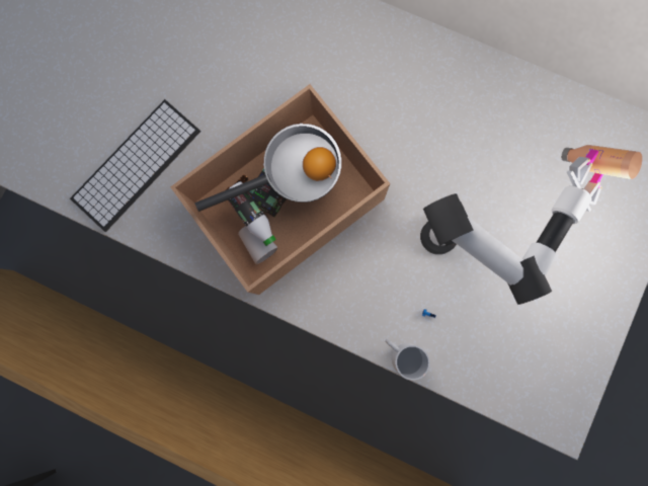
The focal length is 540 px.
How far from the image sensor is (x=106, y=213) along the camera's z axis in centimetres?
139.4

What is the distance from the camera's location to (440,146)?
1.41 meters

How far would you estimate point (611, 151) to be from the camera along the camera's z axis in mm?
1065

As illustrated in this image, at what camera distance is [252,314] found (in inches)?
81.95

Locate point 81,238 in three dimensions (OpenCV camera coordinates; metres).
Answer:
(-0.955, -0.018, 2.142)

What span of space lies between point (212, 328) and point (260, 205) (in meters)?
0.93

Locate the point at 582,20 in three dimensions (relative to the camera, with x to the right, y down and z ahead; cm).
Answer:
(56.8, -48.8, 119.5)

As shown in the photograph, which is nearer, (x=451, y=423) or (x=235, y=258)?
(x=235, y=258)

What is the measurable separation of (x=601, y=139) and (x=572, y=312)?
452 millimetres

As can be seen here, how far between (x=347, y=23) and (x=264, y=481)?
1.15 meters

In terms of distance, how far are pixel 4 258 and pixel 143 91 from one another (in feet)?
3.73

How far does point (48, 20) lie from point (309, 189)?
0.89m

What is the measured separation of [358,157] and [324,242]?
22.3cm

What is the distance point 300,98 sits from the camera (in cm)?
127.4

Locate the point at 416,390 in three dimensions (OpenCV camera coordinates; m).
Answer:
(0.345, 0.549, 2.025)

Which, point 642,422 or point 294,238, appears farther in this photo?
point 642,422

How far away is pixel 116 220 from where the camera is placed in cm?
140.0

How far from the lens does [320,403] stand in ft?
6.66

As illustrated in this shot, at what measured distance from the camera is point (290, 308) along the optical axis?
1361 mm

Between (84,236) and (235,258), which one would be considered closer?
(235,258)

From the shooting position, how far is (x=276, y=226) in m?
1.39
